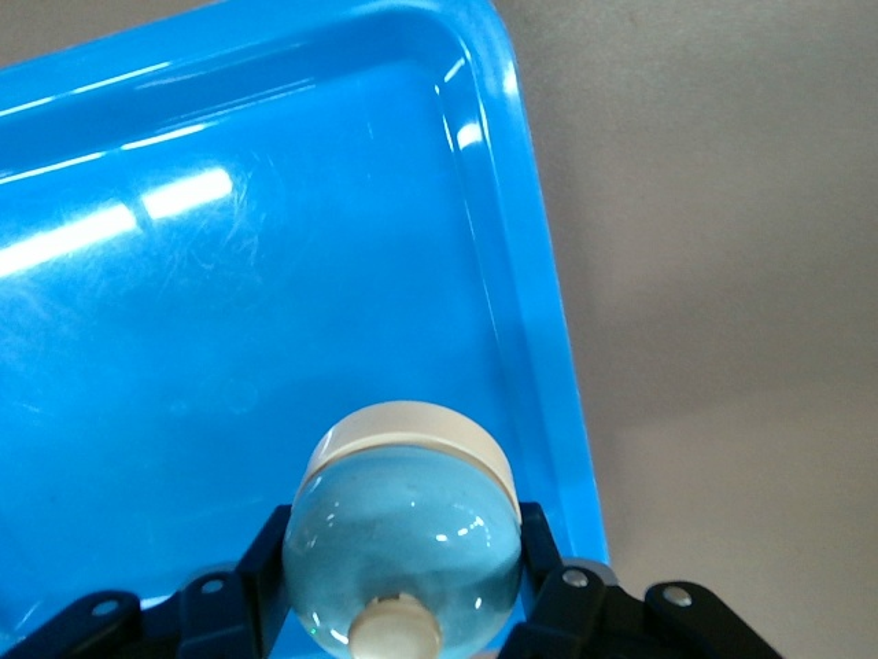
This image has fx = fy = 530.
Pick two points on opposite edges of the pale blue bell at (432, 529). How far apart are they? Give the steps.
Actual span ≈ 5.4 cm
Endpoints: (286, 529), (520, 529)
Apparent span = 520 - 286 = 234 px
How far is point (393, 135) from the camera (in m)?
0.19
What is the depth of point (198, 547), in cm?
25.1
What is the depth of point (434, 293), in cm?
20.9
